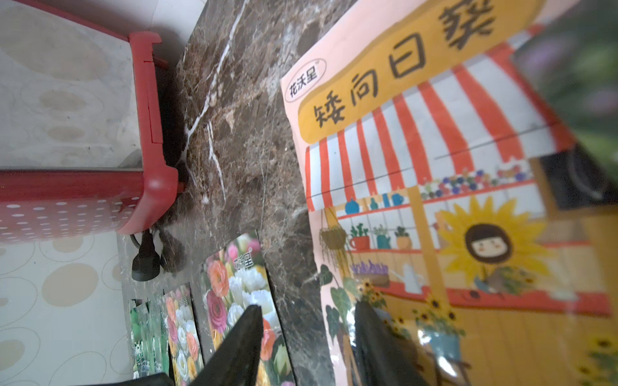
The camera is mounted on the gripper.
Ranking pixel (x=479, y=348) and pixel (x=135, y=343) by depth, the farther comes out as pixel (x=135, y=343).
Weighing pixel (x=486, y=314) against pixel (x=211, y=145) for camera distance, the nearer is pixel (x=486, y=314).
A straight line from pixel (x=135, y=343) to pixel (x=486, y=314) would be 64.0 cm long.
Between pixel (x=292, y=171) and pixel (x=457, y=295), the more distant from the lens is pixel (x=292, y=171).
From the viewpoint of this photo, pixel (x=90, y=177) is 17.8 cm away.
